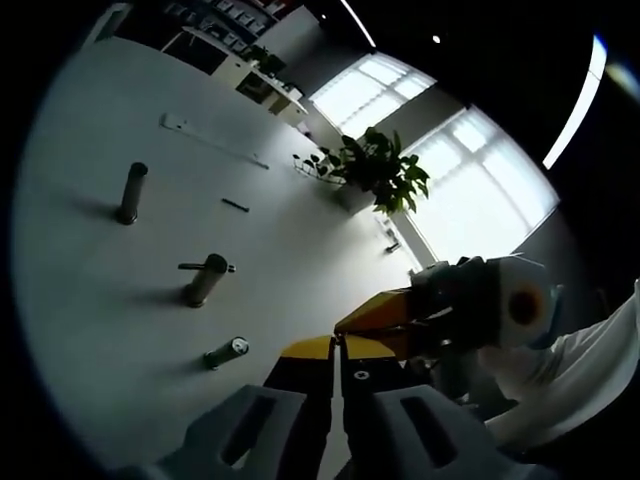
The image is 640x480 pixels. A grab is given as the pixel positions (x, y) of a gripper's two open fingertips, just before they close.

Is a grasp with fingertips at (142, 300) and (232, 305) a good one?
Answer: No

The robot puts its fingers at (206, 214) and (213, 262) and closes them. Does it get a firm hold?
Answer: No

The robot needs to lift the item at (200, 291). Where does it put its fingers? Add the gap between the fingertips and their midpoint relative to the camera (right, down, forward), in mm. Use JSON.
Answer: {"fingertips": [[198, 310], [202, 252]], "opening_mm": 59, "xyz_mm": [-115, 31, 155]}

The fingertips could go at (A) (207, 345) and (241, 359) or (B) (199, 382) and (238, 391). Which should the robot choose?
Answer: A

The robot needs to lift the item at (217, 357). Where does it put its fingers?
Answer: [[213, 333], [236, 372]]

